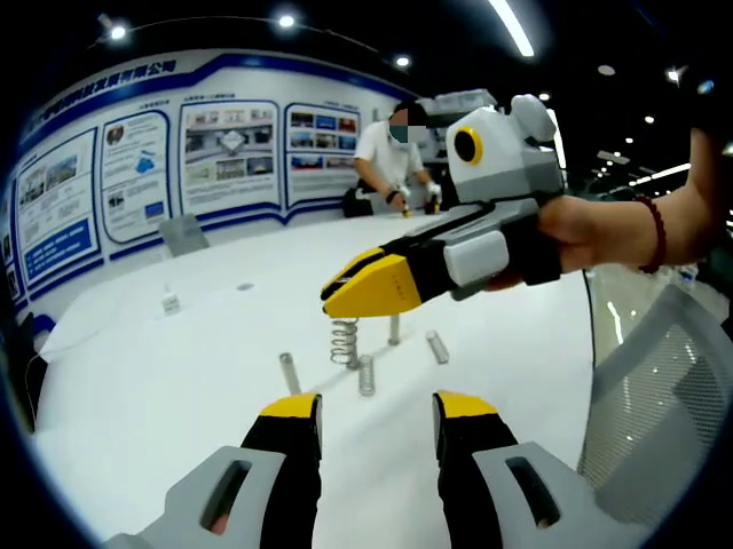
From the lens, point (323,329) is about 33.5 centimeters away.
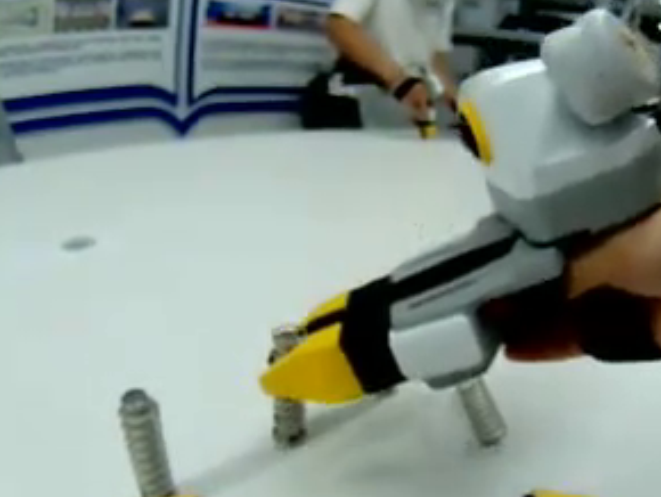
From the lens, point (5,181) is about 71.6 centimeters away.
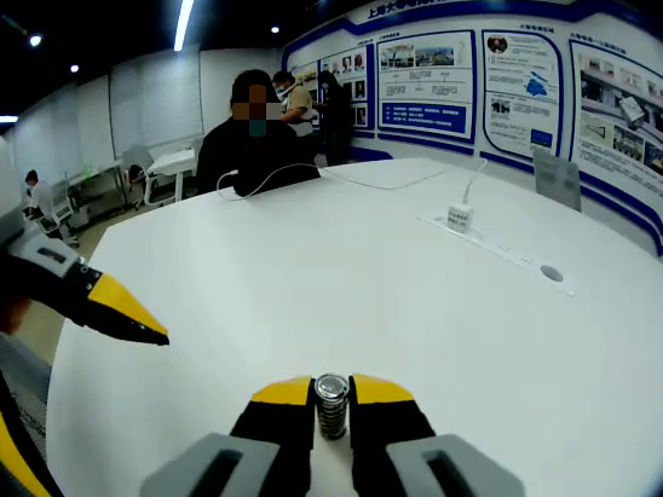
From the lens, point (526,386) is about 13.2 centimeters away.
